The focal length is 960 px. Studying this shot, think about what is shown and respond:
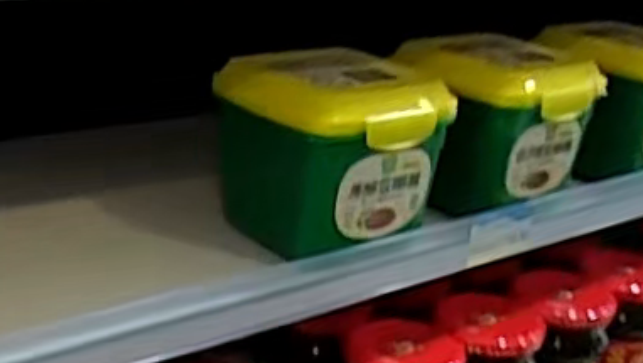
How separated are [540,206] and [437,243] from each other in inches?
3.25

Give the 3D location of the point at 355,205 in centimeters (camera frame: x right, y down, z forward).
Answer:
(1.6, 1.1, 45.3)

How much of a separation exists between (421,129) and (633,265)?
0.890 feet

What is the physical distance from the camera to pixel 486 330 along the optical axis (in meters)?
0.563

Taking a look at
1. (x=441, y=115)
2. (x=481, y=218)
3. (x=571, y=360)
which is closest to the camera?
(x=441, y=115)

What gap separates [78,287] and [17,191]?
0.290ft

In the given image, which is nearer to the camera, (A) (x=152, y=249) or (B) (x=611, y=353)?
(A) (x=152, y=249)

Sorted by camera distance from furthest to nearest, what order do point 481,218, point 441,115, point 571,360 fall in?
point 571,360 → point 481,218 → point 441,115

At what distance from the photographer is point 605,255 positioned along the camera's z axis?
2.141 ft

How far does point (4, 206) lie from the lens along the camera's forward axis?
50.3cm

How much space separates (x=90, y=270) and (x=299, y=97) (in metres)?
0.136

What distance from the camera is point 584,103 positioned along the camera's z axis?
53.3 centimetres

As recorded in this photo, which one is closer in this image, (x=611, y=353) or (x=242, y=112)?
(x=242, y=112)

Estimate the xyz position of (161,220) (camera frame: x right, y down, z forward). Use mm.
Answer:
(-84, 20, 498)

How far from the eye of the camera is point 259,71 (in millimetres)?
460

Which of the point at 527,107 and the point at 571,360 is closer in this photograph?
the point at 527,107

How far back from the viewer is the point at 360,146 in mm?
434

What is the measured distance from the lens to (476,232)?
1.696ft

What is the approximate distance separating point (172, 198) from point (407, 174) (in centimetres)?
12.8

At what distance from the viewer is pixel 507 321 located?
0.570m

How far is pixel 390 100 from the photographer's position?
1.460 feet

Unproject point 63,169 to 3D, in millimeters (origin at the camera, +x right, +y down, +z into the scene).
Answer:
(-144, -7, 532)
